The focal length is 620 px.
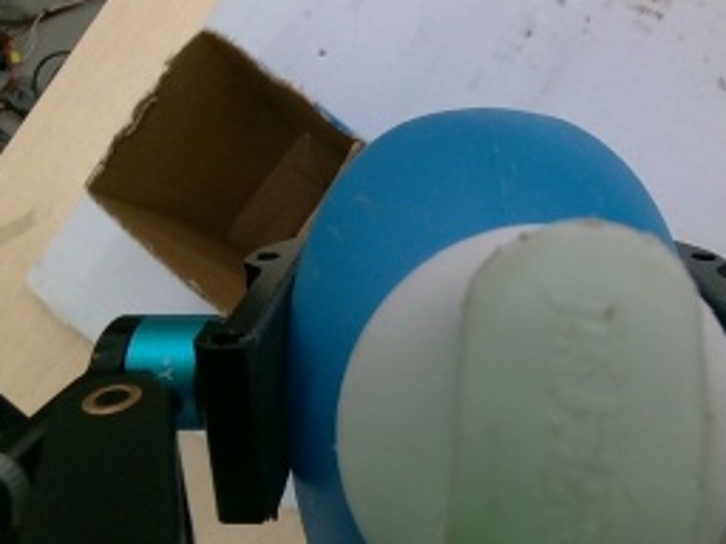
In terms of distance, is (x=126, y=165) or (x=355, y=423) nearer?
(x=355, y=423)

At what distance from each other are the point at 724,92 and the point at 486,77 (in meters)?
0.16

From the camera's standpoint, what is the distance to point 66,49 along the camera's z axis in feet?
4.36

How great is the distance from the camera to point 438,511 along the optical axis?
0.06 meters

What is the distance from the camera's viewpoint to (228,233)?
1.488 feet

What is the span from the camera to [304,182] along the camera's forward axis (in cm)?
44.8

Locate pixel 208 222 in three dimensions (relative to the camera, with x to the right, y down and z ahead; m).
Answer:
(-0.102, -0.033, 0.425)

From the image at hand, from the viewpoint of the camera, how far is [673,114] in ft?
1.30

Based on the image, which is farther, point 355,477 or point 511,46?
point 511,46

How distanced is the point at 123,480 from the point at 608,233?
53 millimetres

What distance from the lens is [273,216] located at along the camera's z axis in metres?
0.45

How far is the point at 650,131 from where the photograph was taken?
40.0 centimetres

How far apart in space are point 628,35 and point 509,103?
0.308 feet

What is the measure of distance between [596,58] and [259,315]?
398 mm

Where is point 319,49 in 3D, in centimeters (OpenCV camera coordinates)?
(-3.1, -16.2, 45.4)

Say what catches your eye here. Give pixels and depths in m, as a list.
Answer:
- cap (540, 406): 0.056 m

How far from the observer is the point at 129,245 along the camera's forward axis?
1.574 ft

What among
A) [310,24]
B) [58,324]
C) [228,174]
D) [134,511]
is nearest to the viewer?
[134,511]
